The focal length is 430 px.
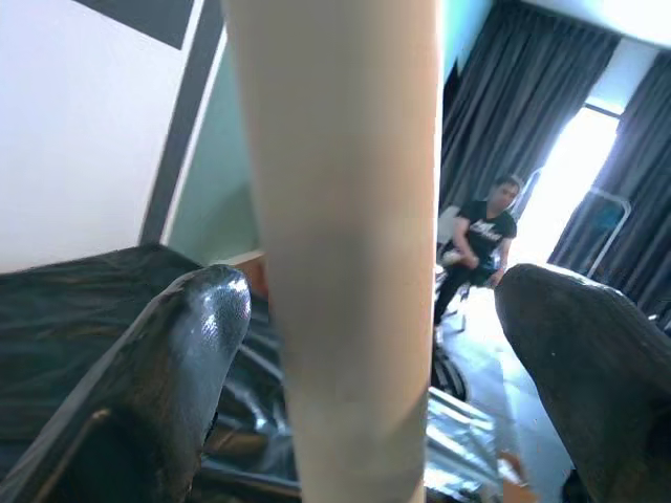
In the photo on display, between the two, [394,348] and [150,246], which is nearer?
[394,348]

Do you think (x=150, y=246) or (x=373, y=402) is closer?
(x=373, y=402)

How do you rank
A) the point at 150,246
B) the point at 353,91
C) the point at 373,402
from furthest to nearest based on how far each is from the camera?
the point at 150,246 → the point at 373,402 → the point at 353,91

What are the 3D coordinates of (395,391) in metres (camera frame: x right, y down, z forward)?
(0.011, 0.028, 0.083)

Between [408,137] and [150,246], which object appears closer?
[408,137]

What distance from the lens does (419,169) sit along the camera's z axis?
70 millimetres

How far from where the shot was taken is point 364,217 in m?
0.070

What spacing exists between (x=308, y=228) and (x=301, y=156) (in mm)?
12

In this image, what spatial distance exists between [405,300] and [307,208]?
0.025 metres

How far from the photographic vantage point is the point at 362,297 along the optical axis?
0.249ft

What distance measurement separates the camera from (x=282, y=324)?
0.269 feet

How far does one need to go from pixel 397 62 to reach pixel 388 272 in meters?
0.034

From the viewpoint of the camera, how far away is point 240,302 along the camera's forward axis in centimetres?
9.5

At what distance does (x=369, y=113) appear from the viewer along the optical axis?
2.51 inches

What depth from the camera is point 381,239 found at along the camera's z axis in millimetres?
72

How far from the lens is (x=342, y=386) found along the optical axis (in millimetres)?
83

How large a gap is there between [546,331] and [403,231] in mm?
35

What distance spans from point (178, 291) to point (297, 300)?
22 mm

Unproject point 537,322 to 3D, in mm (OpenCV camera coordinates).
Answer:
(39, 15, 84)

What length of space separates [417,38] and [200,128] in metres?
0.924

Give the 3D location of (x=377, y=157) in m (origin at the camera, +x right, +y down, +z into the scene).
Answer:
(0.006, -0.014, 0.066)

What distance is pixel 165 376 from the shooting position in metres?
0.064

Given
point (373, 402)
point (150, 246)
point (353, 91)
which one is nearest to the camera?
point (353, 91)
